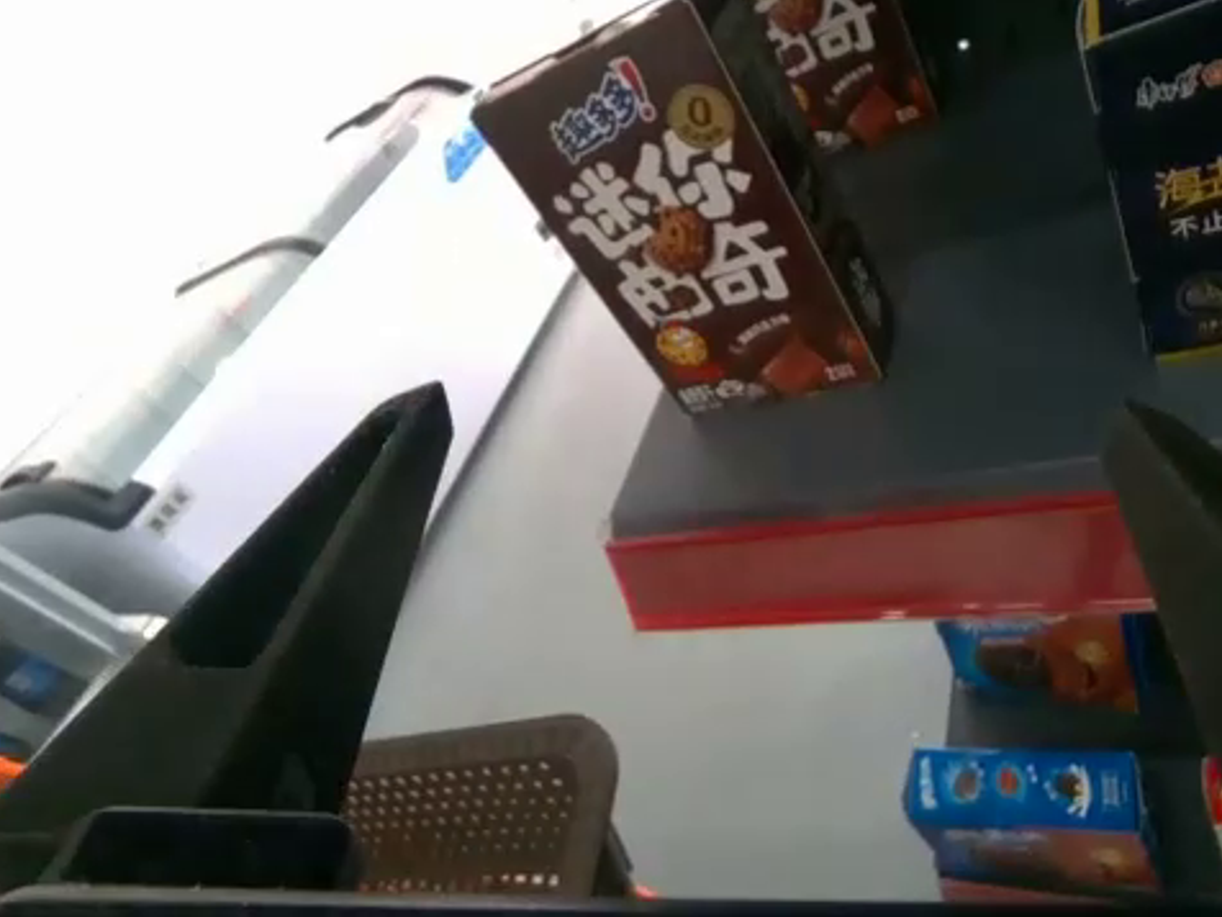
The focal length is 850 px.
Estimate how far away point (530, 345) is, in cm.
242.3
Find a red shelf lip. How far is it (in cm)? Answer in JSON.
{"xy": [915, 550], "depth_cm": 27.4}
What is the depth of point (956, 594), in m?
0.277
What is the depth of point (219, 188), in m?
2.228
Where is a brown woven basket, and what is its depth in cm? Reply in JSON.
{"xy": [465, 807], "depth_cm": 38.8}
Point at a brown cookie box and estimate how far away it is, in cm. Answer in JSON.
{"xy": [684, 217], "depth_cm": 27.7}
